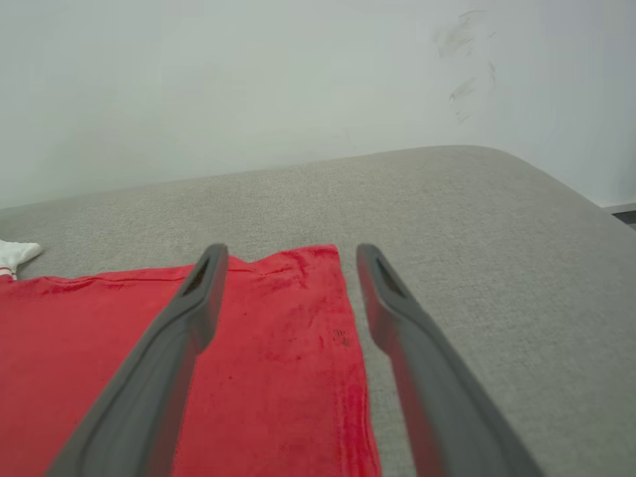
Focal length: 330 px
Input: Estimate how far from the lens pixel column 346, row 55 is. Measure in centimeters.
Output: About 53.2cm
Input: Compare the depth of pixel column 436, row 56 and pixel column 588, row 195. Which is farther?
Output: Pixel column 588, row 195
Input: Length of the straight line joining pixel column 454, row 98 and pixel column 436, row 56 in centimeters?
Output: About 8.2cm
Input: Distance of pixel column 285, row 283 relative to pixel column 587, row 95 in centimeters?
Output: About 70.1cm
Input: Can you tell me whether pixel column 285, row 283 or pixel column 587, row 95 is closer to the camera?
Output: Pixel column 285, row 283
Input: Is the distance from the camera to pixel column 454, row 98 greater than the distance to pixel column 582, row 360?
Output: Yes
